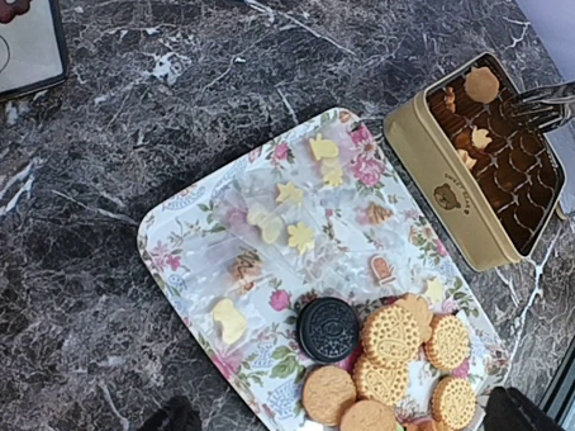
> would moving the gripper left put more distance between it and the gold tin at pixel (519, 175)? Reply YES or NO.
YES
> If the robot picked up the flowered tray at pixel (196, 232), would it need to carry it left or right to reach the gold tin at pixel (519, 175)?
right
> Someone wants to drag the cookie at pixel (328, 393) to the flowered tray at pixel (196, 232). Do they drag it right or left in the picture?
left
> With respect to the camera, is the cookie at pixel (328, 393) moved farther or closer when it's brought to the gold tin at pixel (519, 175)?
farther
